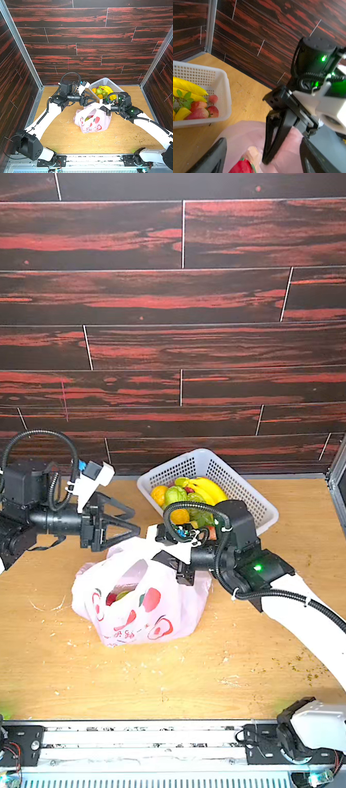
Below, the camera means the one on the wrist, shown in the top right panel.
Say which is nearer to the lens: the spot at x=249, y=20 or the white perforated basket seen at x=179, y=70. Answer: the white perforated basket seen at x=179, y=70
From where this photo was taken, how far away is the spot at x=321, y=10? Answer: 47.9 centimeters
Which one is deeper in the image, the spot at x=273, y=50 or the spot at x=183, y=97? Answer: the spot at x=273, y=50
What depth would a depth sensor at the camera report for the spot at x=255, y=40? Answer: 63.4 centimeters
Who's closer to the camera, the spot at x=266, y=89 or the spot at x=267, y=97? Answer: the spot at x=267, y=97
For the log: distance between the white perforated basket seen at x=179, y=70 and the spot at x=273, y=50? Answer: 50.6 centimeters
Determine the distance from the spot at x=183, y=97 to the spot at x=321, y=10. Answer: 71.6 centimeters
